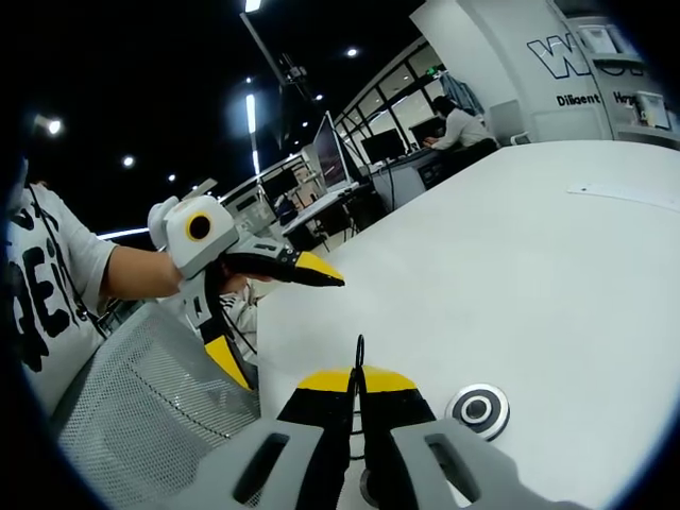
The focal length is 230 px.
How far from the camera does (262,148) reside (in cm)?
390.2

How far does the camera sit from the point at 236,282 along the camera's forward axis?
24.5 cm

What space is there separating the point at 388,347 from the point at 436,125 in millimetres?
3111

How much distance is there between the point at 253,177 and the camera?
4.541m

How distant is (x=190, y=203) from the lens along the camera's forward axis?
0.172 m

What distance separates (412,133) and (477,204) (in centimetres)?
317.3

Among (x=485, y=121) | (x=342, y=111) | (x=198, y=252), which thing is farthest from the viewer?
(x=342, y=111)

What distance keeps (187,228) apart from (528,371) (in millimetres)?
304

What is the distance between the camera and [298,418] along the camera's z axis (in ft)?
0.190

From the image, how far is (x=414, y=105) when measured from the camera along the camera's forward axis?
2.940 meters

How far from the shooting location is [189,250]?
173 millimetres

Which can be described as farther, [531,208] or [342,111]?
[342,111]

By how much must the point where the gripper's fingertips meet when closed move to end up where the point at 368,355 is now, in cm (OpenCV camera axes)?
(1.5, 3.5, 9.0)

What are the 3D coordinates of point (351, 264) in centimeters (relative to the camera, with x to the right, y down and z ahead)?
(0.3, 0.7, 45.1)

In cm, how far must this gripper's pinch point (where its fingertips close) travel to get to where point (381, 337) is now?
11.1

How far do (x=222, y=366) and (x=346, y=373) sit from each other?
4.22 inches

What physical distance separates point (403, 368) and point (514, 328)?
4.14 inches

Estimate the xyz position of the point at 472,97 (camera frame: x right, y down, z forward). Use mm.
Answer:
(1224, -1635, 1552)

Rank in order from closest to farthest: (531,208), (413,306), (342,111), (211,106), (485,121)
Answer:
(413,306) → (531,208) → (485,121) → (211,106) → (342,111)

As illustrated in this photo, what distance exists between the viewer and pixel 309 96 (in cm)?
63.5

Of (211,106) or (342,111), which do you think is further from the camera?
(342,111)

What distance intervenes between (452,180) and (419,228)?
365 mm

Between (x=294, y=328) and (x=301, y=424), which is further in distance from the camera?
(x=294, y=328)

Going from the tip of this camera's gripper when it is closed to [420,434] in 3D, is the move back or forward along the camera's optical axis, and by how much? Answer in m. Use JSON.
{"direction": "back", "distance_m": 0.078}

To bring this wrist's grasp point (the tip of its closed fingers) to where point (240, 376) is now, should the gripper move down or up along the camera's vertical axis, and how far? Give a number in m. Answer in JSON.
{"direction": "down", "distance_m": 0.022}

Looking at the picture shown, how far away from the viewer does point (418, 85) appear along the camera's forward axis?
8.627 ft

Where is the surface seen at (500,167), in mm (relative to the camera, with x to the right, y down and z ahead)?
(470, -291, 540)
